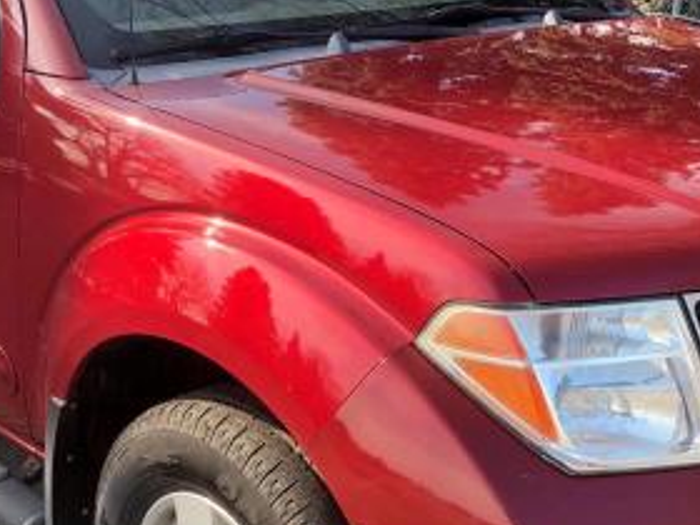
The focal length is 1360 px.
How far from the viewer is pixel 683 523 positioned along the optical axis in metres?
1.86

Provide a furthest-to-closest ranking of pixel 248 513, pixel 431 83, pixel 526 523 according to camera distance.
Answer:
pixel 431 83 → pixel 248 513 → pixel 526 523

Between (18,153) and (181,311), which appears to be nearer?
(181,311)

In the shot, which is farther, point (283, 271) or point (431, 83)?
point (431, 83)

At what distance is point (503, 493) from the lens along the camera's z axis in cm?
184

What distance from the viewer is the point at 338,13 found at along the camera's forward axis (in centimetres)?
308

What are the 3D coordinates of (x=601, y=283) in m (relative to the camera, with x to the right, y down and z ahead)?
(0.35, 0.03, 1.91)

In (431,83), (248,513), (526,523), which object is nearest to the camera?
(526,523)

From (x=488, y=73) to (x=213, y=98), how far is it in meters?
0.58

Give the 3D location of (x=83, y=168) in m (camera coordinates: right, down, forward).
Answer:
(-0.50, -0.18, 2.55)

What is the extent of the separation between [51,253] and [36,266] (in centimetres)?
7

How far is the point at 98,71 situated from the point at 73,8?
0.58 feet

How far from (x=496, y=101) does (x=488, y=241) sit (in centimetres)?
65

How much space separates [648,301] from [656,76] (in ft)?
3.19

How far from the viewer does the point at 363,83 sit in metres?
2.64

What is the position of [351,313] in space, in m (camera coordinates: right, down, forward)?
(0.00, 0.08, 2.00)

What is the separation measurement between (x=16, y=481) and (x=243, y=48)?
111cm

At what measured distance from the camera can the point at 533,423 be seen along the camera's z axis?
189cm

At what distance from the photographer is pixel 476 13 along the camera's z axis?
3251 mm

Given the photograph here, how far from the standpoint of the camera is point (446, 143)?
228cm

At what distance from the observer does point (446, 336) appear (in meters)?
1.91

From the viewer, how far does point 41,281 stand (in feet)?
8.90
